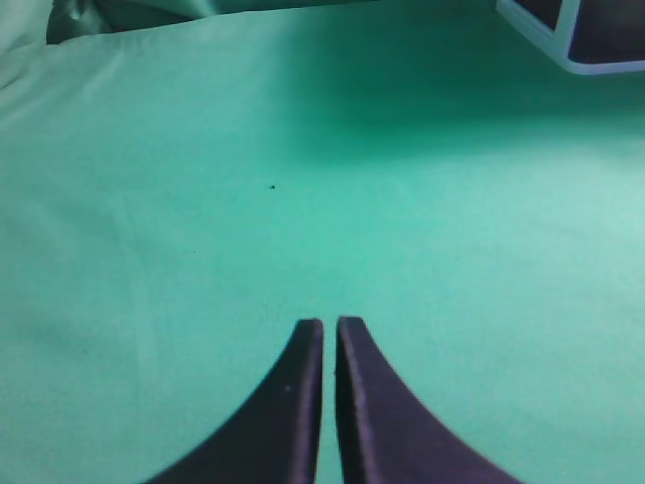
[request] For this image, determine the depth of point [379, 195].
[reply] ~37.2 centimetres
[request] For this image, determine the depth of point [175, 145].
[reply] ~44.4 centimetres
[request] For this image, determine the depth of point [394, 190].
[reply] ~37.6 centimetres
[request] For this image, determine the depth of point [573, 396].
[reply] ~24.0 centimetres
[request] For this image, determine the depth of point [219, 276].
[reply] ~31.6 centimetres
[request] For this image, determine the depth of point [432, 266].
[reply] ~31.2 centimetres
